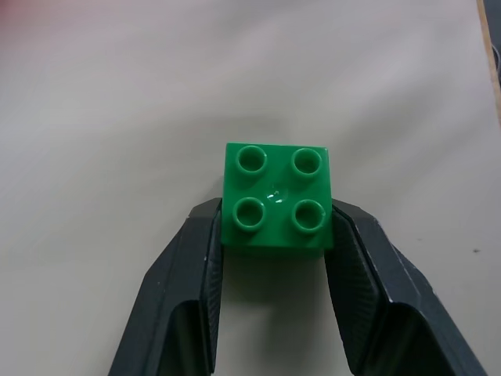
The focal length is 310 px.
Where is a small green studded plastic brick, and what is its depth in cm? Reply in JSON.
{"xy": [277, 201], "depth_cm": 8.8}
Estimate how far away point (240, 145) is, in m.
0.096
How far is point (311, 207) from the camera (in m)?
0.087
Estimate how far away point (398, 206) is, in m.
0.095
